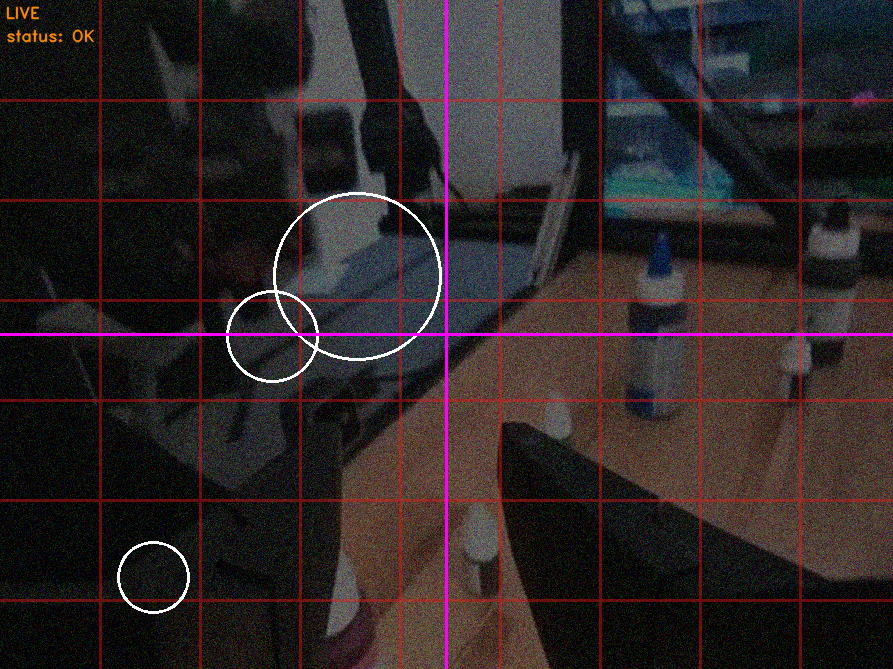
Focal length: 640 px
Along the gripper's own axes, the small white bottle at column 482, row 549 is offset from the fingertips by 45 millimeters to the right, 145 millimeters down and 154 millimeters forward.
